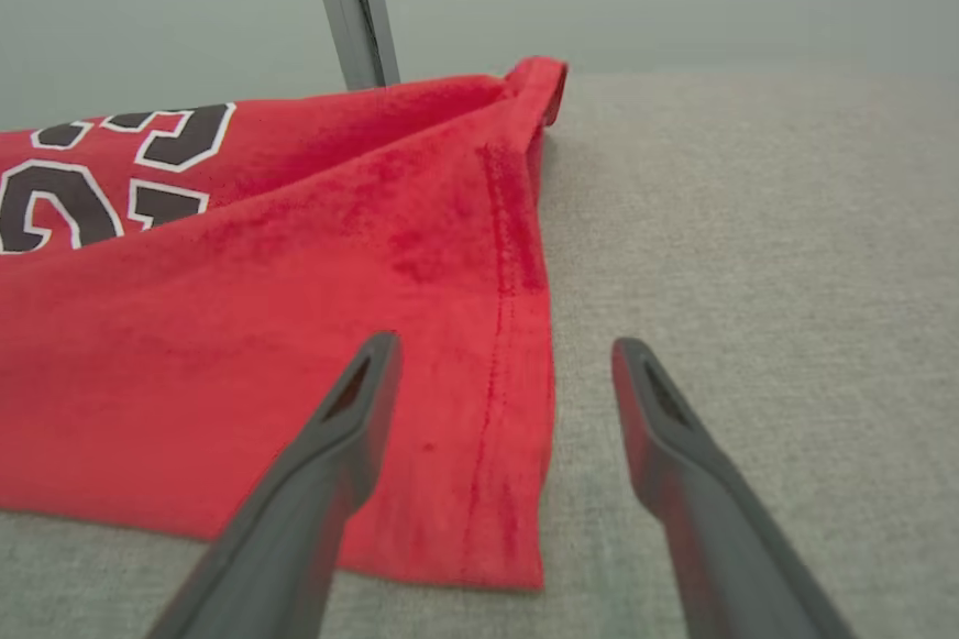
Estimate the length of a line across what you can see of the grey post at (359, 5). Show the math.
True span ~ 6.5 cm
Edge pixels: (326, 12), (385, 1)
Span in pixels = sqrt((385 - 326)**2 + (12 - 1)**2) = 60 px
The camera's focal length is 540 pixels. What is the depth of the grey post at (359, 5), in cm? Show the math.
Distance = focal length * true span / span in pixels = 540 * 6.5 / 60 = 58.5 cm
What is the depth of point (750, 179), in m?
0.228
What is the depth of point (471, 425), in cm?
14.1
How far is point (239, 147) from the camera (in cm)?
20.2
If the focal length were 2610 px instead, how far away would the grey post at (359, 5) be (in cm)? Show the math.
Distance = focal length * true span / span in pixels = 2610 * 6.5 / 60 = 282.8 cm
